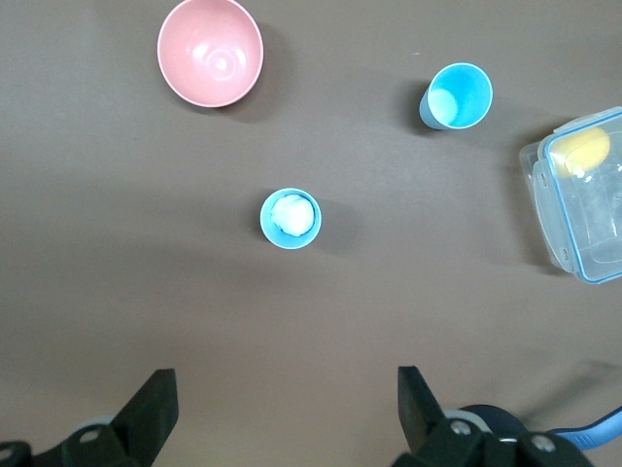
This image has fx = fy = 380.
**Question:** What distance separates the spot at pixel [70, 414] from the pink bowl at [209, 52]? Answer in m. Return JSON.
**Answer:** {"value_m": 0.612}

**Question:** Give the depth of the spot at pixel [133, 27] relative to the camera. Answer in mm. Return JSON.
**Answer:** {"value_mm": 518}

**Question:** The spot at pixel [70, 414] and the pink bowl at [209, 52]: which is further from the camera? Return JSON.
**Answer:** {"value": "spot at pixel [70, 414]"}

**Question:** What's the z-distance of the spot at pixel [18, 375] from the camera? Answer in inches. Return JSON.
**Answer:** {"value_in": 23.7}

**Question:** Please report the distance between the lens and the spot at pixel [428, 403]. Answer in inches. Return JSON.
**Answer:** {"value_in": 4.7}

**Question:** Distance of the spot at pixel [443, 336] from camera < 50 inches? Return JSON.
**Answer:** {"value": true}

